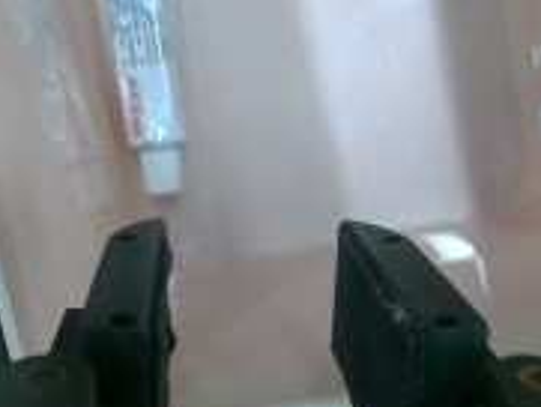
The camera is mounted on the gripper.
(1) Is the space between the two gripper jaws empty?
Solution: Yes, there is nothing held between the two jaws.
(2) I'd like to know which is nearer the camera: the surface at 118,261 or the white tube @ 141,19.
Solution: The surface at 118,261
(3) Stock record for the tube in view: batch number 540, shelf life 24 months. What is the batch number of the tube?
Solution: The tube's batch number is 540.
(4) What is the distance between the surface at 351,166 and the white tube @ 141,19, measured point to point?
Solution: Approx. 0.096 metres
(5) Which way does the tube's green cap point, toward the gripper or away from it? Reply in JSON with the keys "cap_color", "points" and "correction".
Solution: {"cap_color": "white", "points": "toward the gripper", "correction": "The cap is white, not green."}
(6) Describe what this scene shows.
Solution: Two dark gripper jaws are open over a pale pinkish, shiny surface. A tube with a white cap and red and dark printing lies near the upper left, with a faint reflection of it further left. A bright patch of glare shows near the right jaw.
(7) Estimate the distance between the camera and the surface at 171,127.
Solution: Approx. 0.238 metres
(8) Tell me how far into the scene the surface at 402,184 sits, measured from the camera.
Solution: Approx. 0.257 metres
